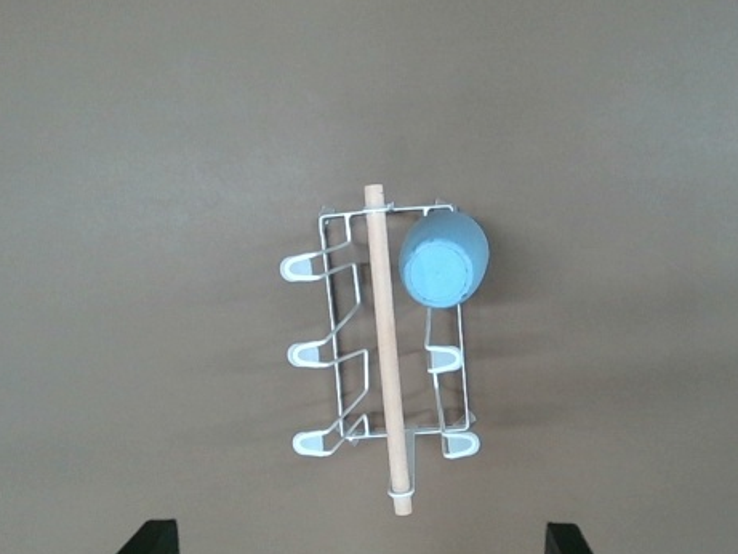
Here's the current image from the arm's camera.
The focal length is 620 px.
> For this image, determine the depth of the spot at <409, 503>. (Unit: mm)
463
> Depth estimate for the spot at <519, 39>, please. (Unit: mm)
596
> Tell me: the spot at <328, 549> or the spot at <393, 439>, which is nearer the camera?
spot at <393, 439>
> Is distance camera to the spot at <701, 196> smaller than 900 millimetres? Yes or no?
yes
